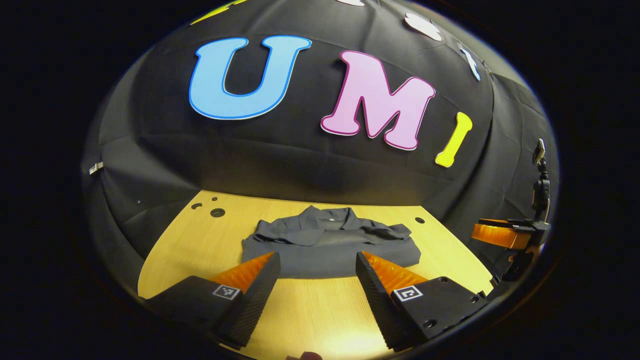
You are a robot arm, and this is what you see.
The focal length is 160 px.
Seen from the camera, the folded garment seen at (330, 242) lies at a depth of 43 centimeters.
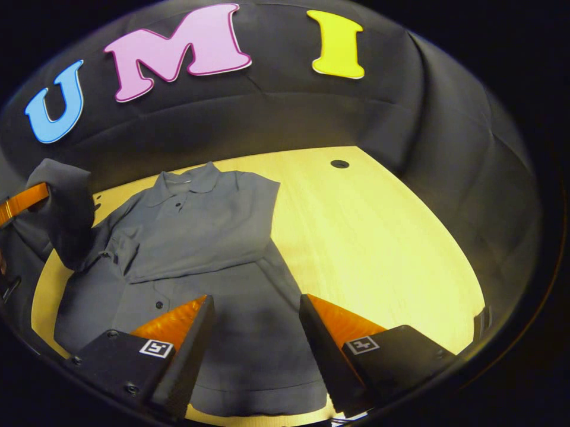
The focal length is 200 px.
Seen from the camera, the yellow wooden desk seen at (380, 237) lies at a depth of 30 centimeters.
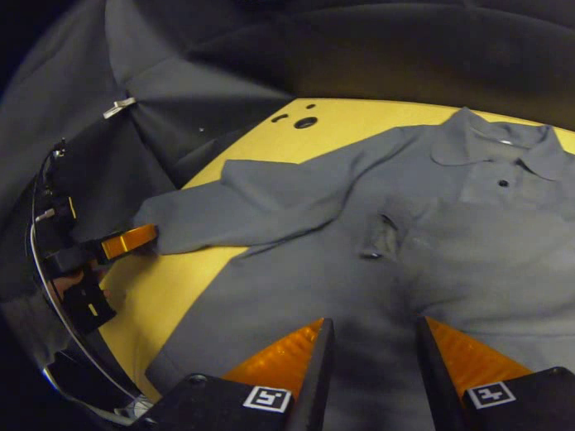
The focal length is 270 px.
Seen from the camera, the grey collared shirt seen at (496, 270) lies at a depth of 19 centimeters.
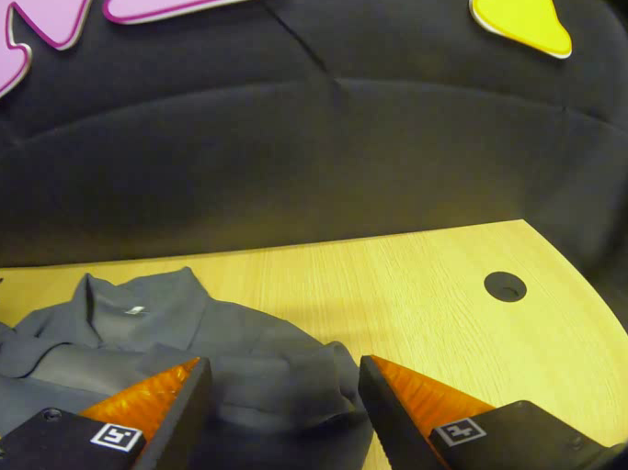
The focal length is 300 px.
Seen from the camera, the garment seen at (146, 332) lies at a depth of 26 centimeters.
